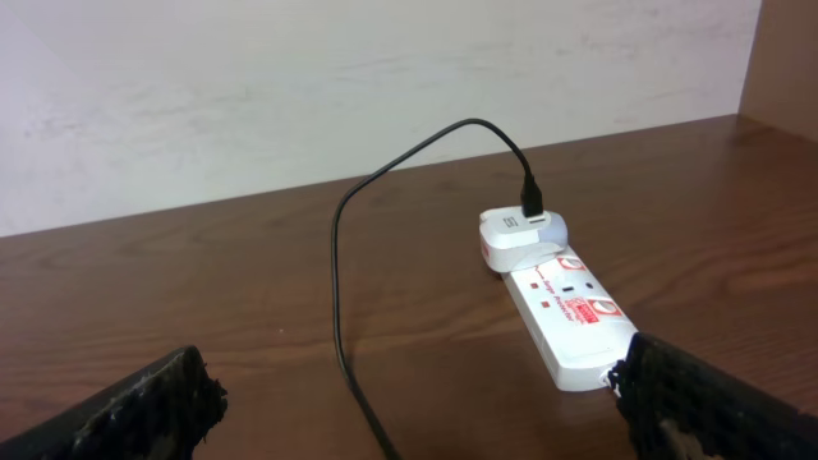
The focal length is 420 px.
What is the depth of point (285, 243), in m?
0.481
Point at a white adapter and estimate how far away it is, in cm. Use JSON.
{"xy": [520, 240], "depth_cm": 33.0}
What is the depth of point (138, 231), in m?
0.573
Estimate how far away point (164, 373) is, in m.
0.083
